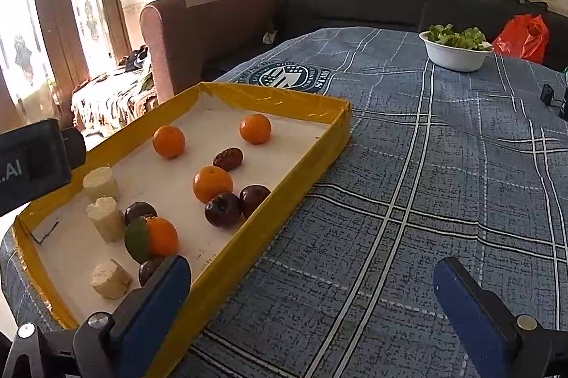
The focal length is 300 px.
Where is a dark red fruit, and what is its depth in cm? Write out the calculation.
Pixel: (223, 210)
Edges: (204, 210), (241, 210)
Size in the image = 241 - 204 = 37 px
Real size ~ 2.9 cm
Distance = focal length * real size / size in the image = 300 * 2.9 / 37 = 23.5 cm
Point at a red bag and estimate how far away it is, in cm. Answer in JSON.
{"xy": [524, 37], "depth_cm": 79.5}
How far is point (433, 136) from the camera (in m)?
0.320
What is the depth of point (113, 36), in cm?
245.9
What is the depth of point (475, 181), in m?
0.256
